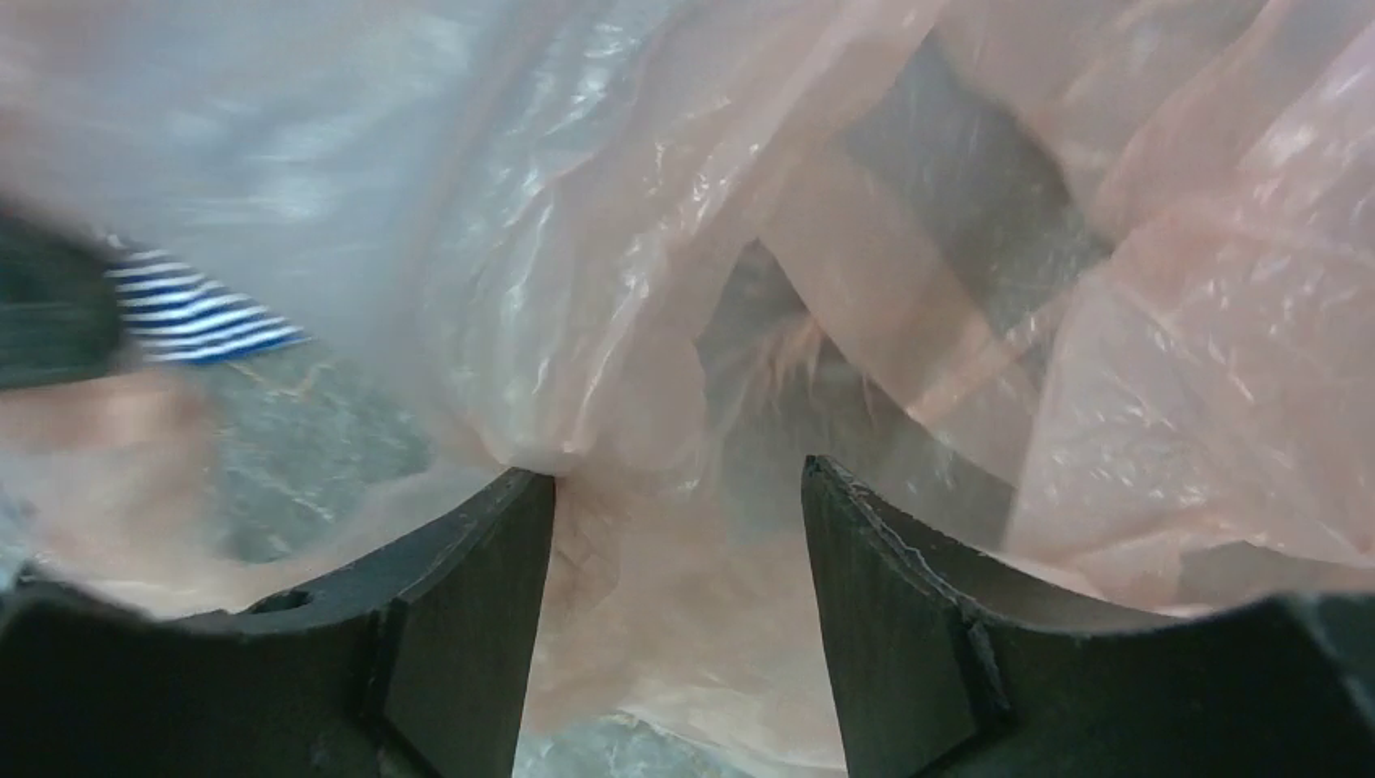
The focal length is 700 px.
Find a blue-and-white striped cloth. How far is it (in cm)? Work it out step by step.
Position in the image: (198, 324)
Opposite edges: (164, 360), (209, 279)
Apparent span = √((209 - 164)² + (360 - 279)²) = 93 px
Physical span ≈ 5.1 cm
Distance = focal length × physical span / apparent span = 700 × 5.1 / 93 = 38.4 cm
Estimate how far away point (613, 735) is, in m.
0.275
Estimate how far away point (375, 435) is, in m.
0.329
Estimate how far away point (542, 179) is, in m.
0.311
